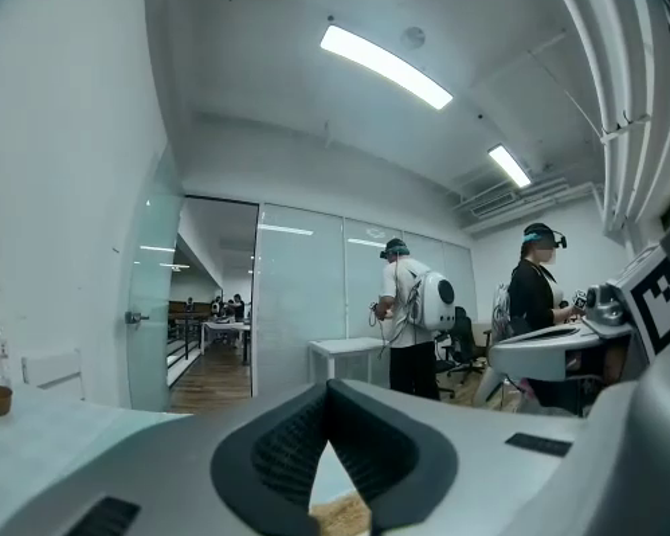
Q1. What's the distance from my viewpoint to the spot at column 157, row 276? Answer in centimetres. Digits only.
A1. 126.5

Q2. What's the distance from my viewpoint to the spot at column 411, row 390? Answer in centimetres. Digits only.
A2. 134.2

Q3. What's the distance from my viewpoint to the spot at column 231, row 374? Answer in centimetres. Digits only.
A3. 254.6

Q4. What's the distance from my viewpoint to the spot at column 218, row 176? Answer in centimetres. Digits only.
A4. 182.4

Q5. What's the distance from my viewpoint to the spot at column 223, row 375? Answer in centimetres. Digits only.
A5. 243.5

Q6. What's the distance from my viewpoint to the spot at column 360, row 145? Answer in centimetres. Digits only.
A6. 248.6

